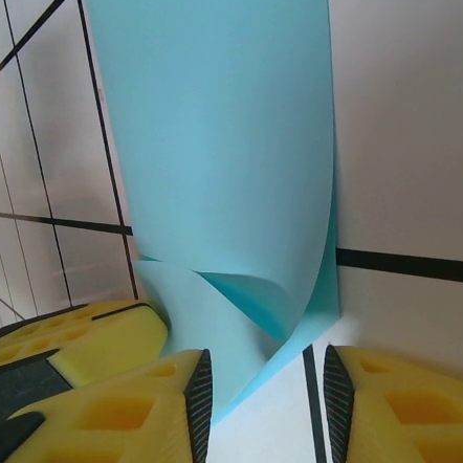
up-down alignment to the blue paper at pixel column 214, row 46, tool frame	Up: 6.4 cm.
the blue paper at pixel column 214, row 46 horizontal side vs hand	Left.
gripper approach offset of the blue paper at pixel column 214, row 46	4.9 cm.
